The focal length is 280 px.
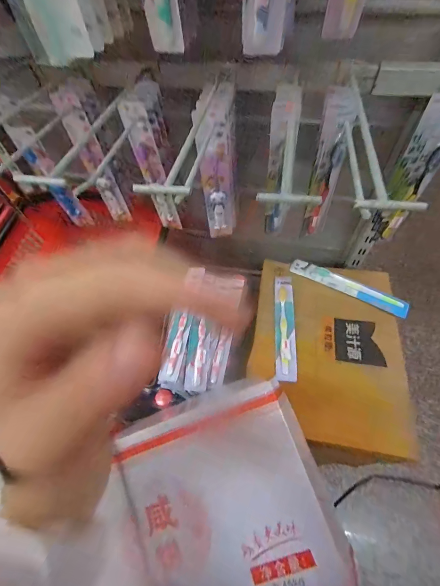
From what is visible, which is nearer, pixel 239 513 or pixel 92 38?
pixel 92 38

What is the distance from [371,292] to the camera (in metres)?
0.583

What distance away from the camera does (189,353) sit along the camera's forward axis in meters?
0.502

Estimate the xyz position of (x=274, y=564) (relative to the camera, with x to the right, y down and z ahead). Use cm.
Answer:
(6.6, 32.8, 34.8)

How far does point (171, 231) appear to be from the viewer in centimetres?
60.2

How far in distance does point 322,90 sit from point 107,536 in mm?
647

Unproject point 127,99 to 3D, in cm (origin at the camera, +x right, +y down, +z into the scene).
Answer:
(-11.5, -24.0, 35.1)

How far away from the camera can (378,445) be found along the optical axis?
442 mm

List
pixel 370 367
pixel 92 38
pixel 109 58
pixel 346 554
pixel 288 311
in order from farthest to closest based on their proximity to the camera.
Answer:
pixel 288 311
pixel 370 367
pixel 346 554
pixel 109 58
pixel 92 38

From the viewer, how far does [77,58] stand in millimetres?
288

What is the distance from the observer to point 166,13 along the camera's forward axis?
10.76 inches

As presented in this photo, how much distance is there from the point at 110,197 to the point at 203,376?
14.20 inches

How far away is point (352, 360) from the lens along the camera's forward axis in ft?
1.693

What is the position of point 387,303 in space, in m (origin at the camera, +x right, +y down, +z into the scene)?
(0.331, 0.021, 0.559)

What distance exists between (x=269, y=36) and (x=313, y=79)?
5.24 inches

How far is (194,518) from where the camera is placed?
1.272 ft

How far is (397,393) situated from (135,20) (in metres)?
0.640

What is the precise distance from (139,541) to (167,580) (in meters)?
0.056

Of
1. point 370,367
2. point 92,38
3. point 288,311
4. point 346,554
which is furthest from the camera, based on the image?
point 288,311

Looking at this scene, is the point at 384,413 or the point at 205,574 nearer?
the point at 205,574

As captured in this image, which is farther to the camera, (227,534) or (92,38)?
(227,534)

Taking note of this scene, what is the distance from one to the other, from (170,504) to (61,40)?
553 mm

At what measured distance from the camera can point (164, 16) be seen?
10.85 inches
